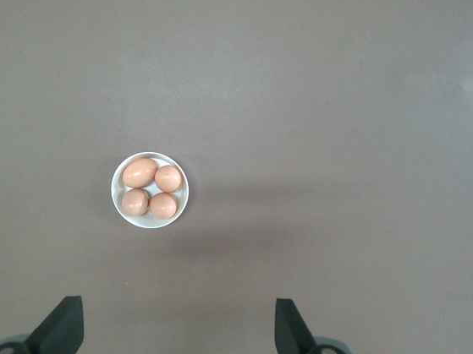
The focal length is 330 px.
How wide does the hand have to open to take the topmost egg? 49 mm
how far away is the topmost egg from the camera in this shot 505 mm
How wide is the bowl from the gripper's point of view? 120 mm
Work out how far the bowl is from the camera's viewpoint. 518 mm
